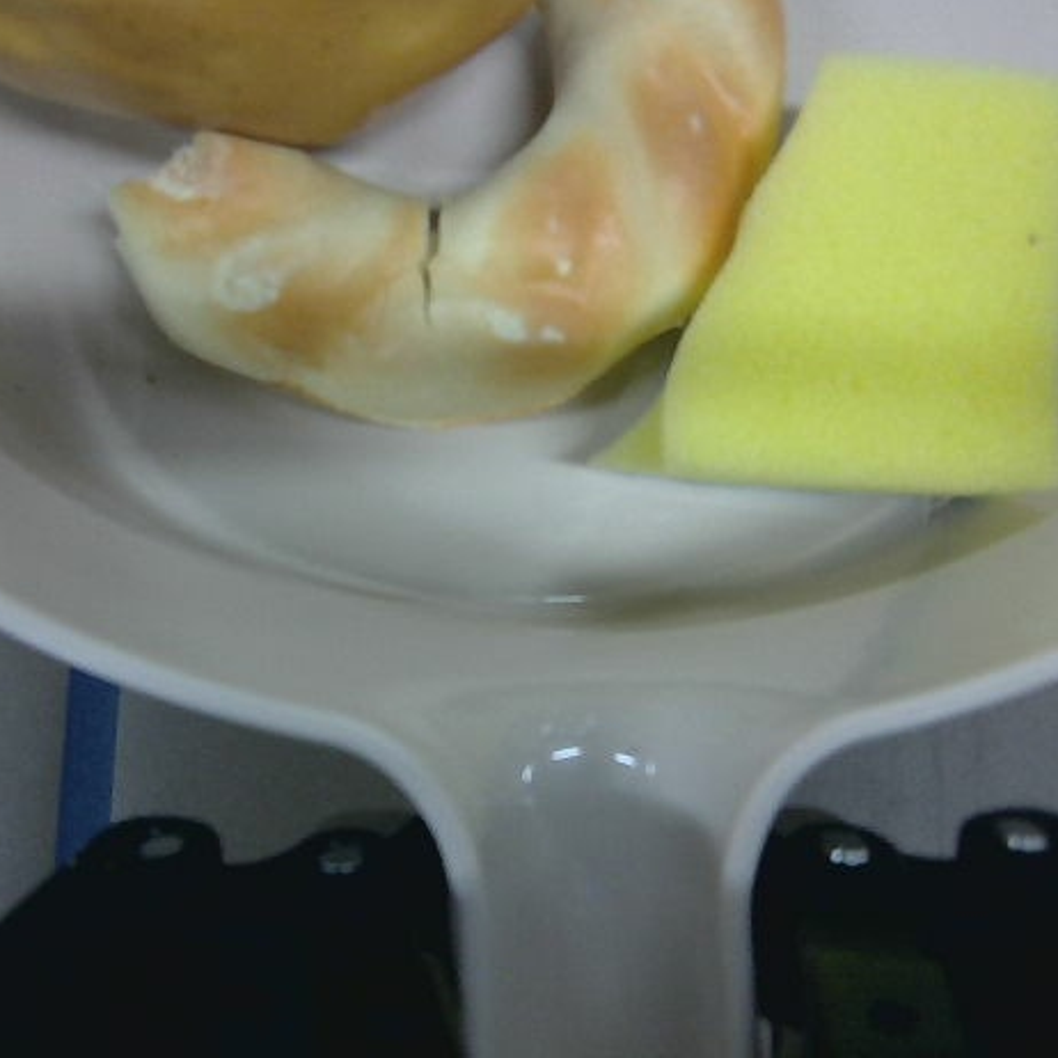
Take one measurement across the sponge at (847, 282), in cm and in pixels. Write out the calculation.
Real size ≈ 5.9 cm
Opposite edges: (836, 486), (861, 59)
Apparent size = √((861 − 836)² + (486 − 59)²) = 428 px
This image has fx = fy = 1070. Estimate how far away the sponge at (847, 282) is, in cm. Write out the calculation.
Depth = focal length × real size / apparent size = 1070 × 5.9 / 428 = 14.8 cm
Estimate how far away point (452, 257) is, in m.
0.14
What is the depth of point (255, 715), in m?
0.12
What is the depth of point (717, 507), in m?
0.17
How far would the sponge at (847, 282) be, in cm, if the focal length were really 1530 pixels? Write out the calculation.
Depth = focal length × real size / apparent size = 1530 × 5.9 / 428 = 21.1 cm
